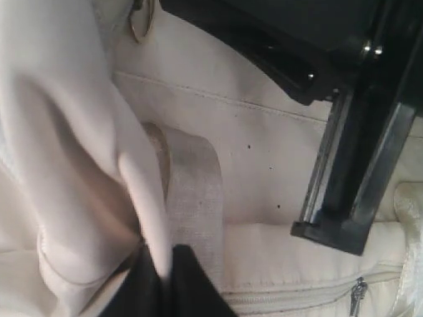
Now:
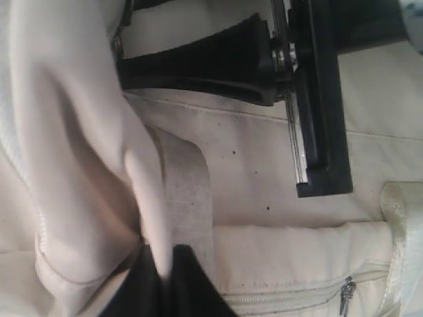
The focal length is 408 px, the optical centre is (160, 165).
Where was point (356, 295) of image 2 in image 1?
[368, 296]
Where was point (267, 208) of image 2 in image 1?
[278, 206]
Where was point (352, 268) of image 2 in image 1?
[363, 268]
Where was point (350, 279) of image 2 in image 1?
[362, 279]
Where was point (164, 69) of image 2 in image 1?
moved
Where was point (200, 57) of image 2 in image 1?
moved
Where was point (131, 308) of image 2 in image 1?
on the gripper
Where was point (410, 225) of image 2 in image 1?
out of view
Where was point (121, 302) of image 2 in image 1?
on the gripper
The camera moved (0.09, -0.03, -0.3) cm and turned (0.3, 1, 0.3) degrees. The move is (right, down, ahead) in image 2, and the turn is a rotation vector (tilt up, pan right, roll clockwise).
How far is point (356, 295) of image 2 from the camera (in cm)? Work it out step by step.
Same point in image 1: (368, 296)
Lens distortion: small
Without the rotation = (368, 296) rotated by (-0.3, -1, -0.3) degrees = (360, 296)
Parallax in x = 360 - 356 = 4 px, too small to triangulate
Estimated depth ≈ 27.3 cm
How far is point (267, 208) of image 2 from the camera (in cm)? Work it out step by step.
Same point in image 1: (278, 206)
Lens distortion: small
Without the rotation = (278, 206) rotated by (-0.3, -1, -0.3) degrees = (271, 207)
Parallax in x = 271 - 267 = 4 px, too small to triangulate
Estimated depth ≈ 23.5 cm
